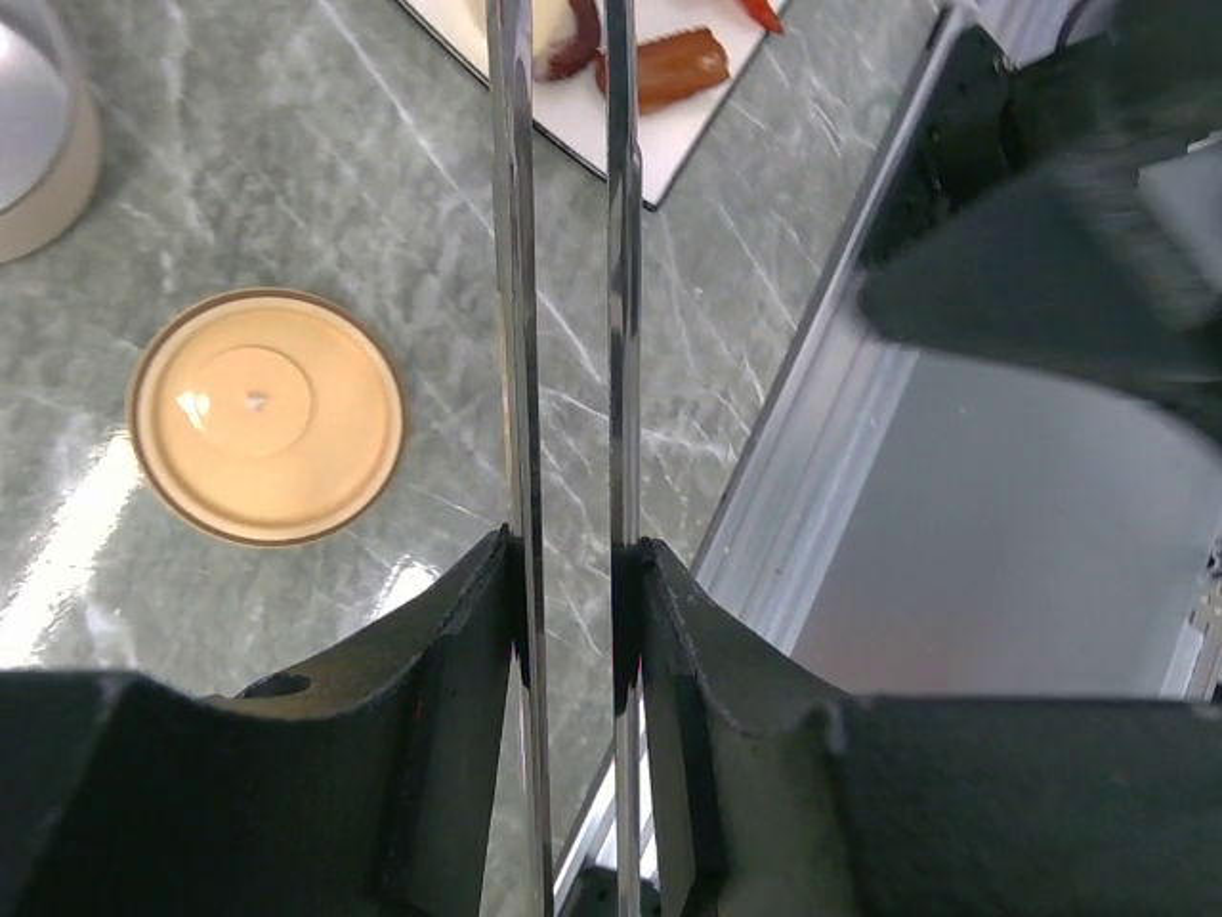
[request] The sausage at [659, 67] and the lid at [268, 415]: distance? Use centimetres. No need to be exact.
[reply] 27 centimetres
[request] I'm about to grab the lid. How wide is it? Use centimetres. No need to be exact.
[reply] 11 centimetres
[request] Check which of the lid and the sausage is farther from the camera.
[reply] the sausage
